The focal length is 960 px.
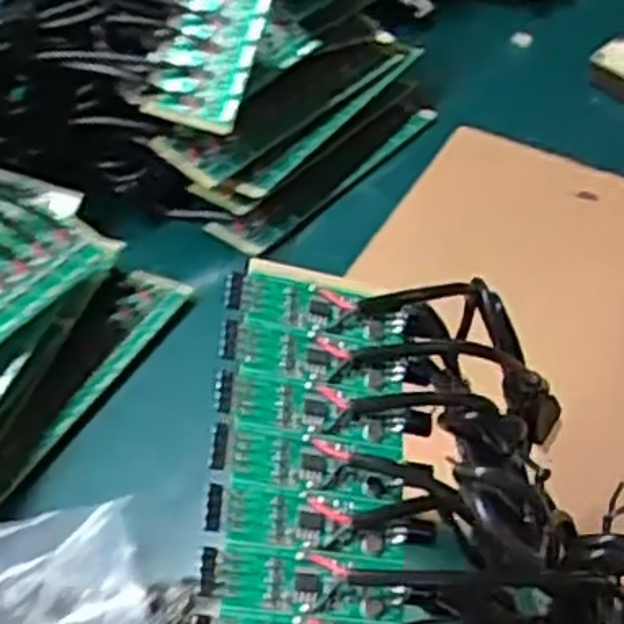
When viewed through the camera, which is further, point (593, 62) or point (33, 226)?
point (593, 62)

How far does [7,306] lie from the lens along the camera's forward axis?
1.374ft

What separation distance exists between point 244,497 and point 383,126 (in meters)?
0.388

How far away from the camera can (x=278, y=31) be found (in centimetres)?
50.9

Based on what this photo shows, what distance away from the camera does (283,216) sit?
1.708 ft

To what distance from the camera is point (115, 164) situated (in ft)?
1.696

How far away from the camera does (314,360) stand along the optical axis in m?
0.219

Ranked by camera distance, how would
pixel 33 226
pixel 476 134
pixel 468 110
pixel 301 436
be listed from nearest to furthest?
pixel 301 436 → pixel 33 226 → pixel 476 134 → pixel 468 110

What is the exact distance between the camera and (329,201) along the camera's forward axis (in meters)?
0.528

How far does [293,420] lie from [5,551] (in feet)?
0.674

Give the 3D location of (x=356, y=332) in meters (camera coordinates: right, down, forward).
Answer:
(0.011, 0.005, 0.227)

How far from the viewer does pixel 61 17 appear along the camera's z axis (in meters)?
0.477

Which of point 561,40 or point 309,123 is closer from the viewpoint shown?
point 309,123

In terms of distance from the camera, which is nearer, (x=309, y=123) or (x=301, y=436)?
(x=301, y=436)

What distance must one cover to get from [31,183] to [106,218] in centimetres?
4.3

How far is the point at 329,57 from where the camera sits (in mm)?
523

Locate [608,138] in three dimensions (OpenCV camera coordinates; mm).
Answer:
(173, -101, 557)

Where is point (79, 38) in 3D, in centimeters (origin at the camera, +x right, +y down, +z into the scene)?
(-10.6, -12.5, 47.9)

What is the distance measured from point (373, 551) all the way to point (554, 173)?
0.326m

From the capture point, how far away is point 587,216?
462 mm

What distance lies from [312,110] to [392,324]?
31.1 centimetres

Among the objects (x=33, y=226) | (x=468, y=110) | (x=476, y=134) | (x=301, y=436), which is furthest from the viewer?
(x=468, y=110)

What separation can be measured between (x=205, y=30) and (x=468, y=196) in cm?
14.7
